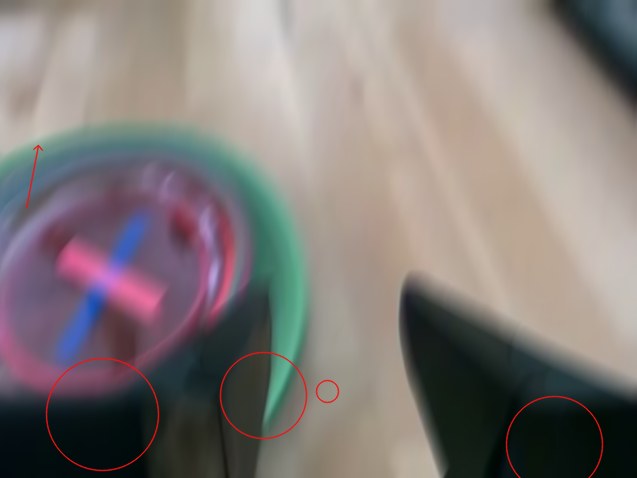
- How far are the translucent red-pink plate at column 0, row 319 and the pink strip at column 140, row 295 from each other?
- Approximately 74 mm.
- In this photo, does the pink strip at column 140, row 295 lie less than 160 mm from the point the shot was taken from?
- no
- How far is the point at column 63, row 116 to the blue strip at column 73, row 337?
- 233 mm or so.
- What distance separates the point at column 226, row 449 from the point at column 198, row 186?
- About 213 mm, straight-line.
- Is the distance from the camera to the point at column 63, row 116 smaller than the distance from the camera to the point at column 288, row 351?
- no
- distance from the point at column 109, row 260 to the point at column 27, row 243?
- Just about 52 mm.
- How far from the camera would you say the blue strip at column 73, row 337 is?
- Around 217 mm.
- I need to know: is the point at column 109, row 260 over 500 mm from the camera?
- no
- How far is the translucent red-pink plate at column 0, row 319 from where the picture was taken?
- It's roughly 219 mm from the lens.
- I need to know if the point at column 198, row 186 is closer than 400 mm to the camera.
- yes
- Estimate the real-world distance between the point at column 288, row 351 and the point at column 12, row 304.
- Best guess: 154 mm.
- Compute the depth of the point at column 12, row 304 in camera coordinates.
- Roughly 224 mm from the viewpoint.
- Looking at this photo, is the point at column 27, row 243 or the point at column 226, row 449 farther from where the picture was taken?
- My answer is the point at column 27, row 243.
